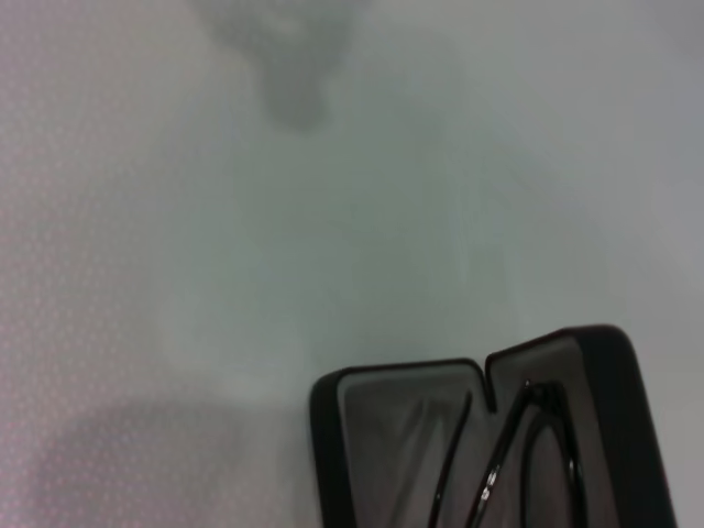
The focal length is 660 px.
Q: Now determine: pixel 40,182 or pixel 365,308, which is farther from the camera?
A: pixel 365,308
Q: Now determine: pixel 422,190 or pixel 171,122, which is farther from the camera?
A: pixel 422,190
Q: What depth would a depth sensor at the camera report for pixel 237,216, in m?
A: 0.211 metres
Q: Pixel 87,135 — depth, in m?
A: 0.189 metres
